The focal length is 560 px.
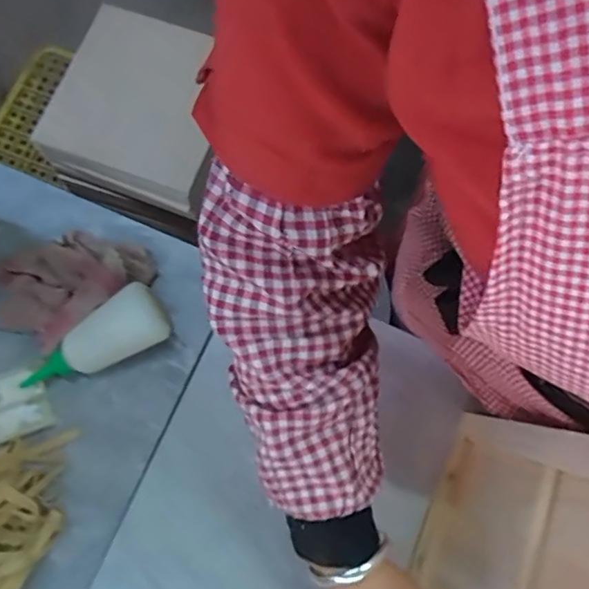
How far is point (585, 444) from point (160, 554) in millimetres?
398

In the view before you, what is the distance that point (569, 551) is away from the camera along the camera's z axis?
343mm

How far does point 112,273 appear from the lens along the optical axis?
56.8 cm

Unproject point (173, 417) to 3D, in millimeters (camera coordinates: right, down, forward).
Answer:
(-126, 127, 573)

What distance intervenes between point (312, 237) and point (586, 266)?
128 millimetres

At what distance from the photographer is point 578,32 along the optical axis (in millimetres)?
145

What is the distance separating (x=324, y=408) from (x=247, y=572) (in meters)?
0.292

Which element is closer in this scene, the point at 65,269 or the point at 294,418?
the point at 294,418

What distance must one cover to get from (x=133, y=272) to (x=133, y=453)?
185mm

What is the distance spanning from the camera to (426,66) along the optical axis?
169 mm

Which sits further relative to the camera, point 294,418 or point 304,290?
point 294,418

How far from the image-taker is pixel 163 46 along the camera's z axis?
610mm

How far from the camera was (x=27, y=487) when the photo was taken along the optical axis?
1.735 feet

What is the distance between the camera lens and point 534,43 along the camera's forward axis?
0.149 metres

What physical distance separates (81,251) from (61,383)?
14.4cm

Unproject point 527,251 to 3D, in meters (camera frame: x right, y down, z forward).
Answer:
(0.078, -0.015, 0.189)

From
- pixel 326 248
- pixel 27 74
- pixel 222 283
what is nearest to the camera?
pixel 326 248

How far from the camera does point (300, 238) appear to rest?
0.273m

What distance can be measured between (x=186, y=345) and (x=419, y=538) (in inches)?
11.77

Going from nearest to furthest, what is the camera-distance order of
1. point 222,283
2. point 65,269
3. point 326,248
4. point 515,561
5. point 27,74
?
1. point 326,248
2. point 222,283
3. point 515,561
4. point 65,269
5. point 27,74

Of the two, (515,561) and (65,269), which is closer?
(515,561)

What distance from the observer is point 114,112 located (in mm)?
610

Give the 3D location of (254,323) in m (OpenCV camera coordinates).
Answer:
(-0.024, 0.017, 0.324)
